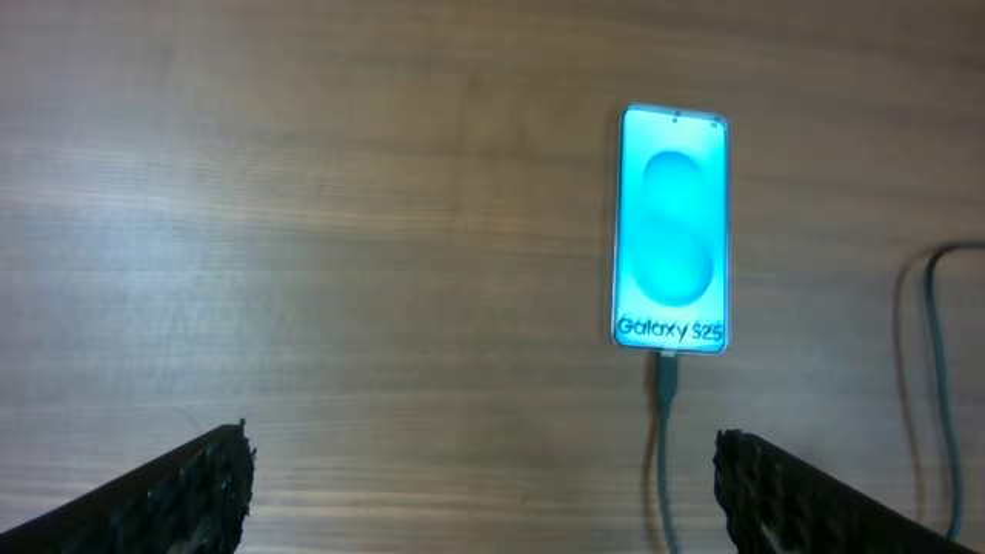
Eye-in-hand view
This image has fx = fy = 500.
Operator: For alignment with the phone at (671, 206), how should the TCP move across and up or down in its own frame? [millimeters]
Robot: Move 108 mm to the right and 21 mm down.
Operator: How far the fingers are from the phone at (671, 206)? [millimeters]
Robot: Distance is 244 mm.
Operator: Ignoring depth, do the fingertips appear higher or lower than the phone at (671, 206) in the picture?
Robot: The fingertips are lower in the picture.
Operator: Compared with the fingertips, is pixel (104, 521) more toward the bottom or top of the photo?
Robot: Pixel (104, 521) is nearer the bottom of the photo than the fingertips.
